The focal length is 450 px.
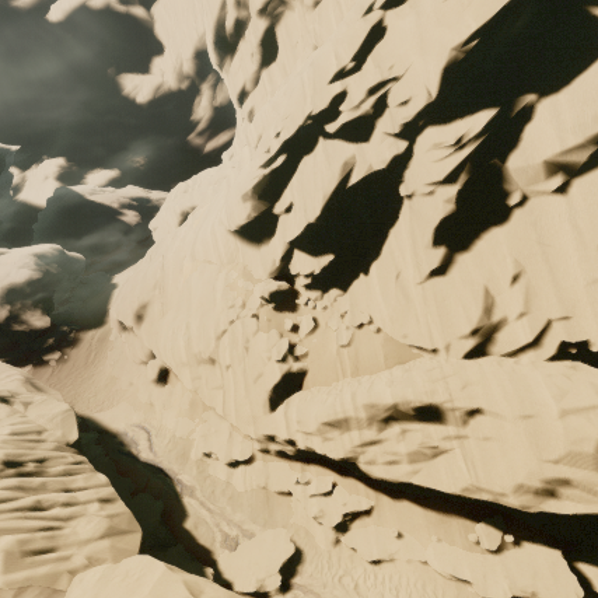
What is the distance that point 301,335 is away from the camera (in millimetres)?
18827

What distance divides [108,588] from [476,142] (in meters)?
15.7

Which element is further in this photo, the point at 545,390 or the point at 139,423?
the point at 139,423

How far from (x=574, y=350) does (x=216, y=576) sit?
1322cm

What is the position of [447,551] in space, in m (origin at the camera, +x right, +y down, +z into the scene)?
(4.50, 7.79, 13.73)

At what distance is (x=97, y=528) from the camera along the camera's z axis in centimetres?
1258

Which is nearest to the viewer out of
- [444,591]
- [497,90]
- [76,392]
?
[444,591]

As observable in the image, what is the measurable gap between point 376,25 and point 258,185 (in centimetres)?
743

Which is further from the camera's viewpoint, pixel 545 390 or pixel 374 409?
pixel 374 409

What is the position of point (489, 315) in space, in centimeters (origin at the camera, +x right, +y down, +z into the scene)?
(595, 61, 1490)

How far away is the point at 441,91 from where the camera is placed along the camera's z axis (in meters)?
14.6

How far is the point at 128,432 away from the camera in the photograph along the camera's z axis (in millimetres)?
21592

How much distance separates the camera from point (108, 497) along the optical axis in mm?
14197

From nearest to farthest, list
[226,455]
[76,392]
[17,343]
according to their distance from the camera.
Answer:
[226,455], [76,392], [17,343]

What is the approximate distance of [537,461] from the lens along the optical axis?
41.7ft

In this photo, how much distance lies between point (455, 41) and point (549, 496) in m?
12.9

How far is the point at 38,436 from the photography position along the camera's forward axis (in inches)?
628

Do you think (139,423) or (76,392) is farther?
(76,392)

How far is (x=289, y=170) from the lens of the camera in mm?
20861

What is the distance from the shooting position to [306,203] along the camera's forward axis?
740 inches

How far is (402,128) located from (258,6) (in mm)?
24933

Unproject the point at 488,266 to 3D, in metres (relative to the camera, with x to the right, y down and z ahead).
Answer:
(6.00, -0.96, 15.28)

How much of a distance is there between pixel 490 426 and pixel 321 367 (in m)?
6.45
